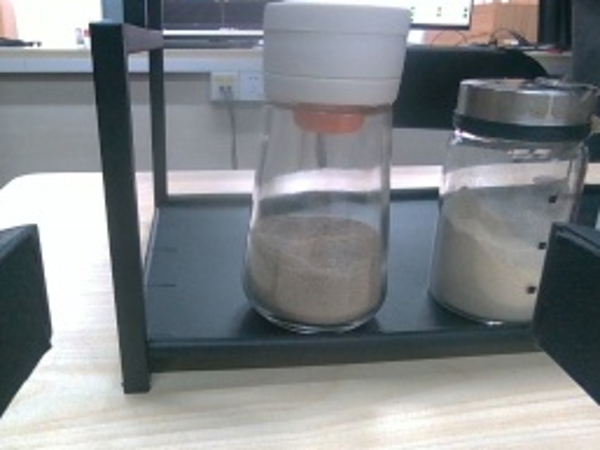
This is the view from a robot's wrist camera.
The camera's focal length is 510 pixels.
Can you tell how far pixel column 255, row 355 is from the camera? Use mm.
245mm.

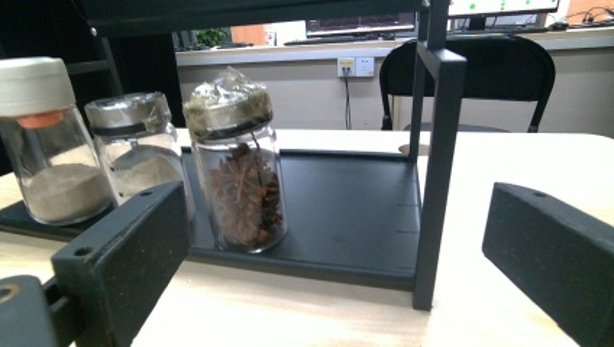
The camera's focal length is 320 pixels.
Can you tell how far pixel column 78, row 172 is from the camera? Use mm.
306mm.

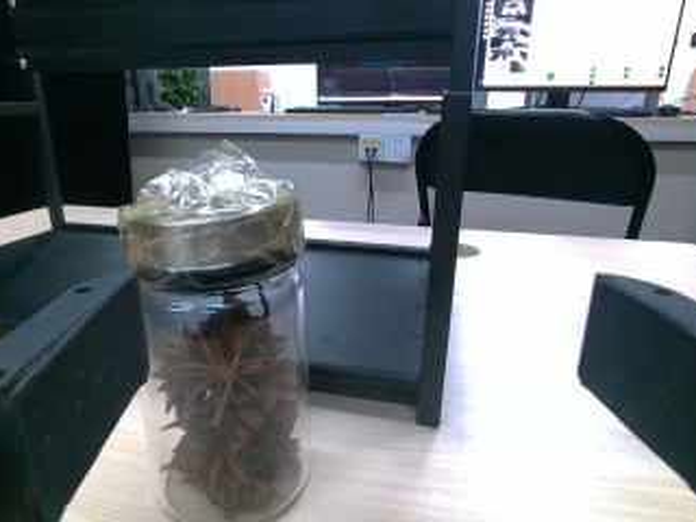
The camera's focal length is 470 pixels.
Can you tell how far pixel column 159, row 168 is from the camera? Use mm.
1856mm.

